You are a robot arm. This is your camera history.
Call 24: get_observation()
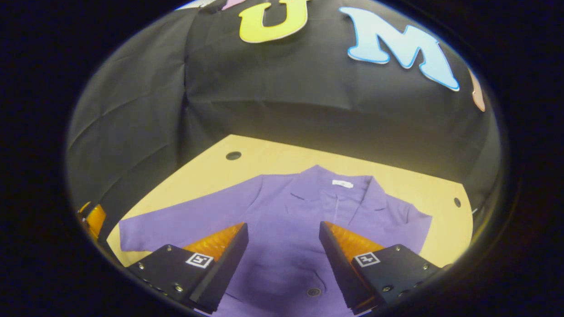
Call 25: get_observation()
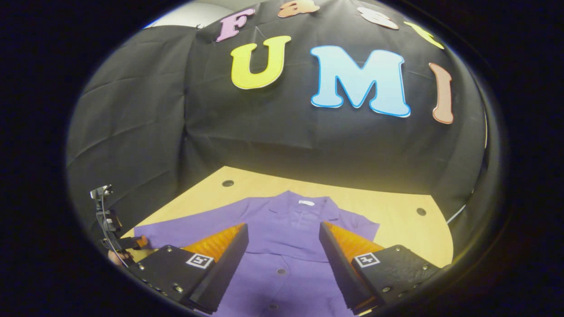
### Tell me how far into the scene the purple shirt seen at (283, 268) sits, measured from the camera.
23.8 centimetres

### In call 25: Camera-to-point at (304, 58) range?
42.0 centimetres

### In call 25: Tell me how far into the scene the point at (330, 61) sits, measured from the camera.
38.8 centimetres

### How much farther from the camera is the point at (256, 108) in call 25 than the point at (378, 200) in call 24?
30.5 centimetres

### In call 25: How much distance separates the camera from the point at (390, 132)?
40.7 centimetres

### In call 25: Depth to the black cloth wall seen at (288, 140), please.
58.1 centimetres

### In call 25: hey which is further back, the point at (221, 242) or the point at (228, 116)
the point at (228, 116)

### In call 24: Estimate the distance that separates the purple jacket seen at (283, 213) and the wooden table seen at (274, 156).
23.5 centimetres

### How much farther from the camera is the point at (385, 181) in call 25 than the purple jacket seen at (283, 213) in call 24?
21.8 centimetres

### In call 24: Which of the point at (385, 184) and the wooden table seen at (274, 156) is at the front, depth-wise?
the point at (385, 184)

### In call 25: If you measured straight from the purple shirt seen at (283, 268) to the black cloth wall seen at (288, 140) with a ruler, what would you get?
49.4 centimetres

